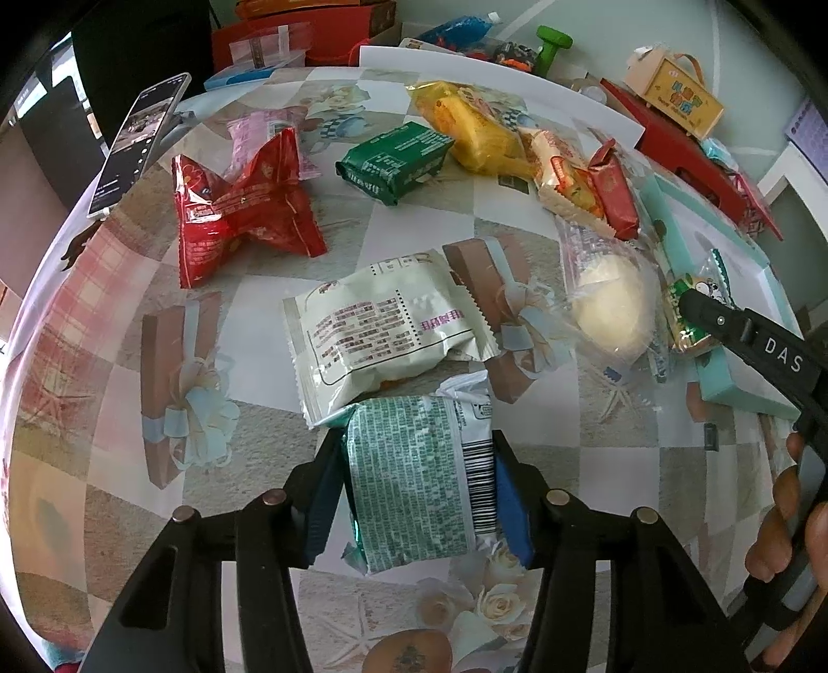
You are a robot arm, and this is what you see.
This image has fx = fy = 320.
> I'm curious how wide the white snack packet at pixel <389, 321> is. (in cm) A rough figure will do.
about 5 cm
> Along its longest axis, how long is the white snack packet at pixel <389, 321>, in cm? A rough figure will do.
about 8 cm
> Now find how far the red packet at pixel <605, 166> is from the white snack packet at pixel <389, 321>. (in cm) A rough figure will do.
about 19 cm
